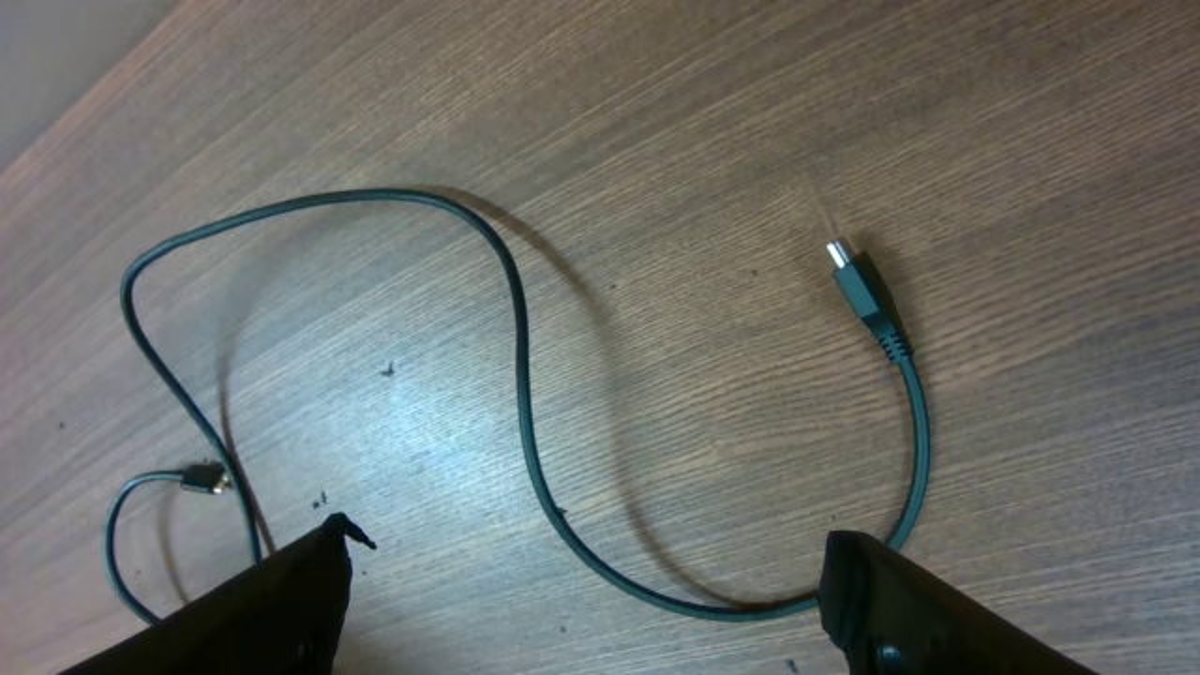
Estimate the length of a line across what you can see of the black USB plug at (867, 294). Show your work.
True size ~ 5.2 cm
Opposite edges: (836, 241), (905, 359)
Size in the image = sqrt((905 - 836)**2 + (359 - 241)**2) = 137 px
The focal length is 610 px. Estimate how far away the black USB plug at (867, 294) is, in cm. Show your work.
Distance = focal length * true size / size in the image = 610 * 5.2 / 137 = 23.2 cm
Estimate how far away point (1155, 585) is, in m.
0.207
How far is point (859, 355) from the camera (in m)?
0.240
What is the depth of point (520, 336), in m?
0.293
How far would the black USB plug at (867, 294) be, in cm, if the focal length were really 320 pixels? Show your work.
Distance = focal length * true size / size in the image = 320 * 5.2 / 137 = 12.1 cm
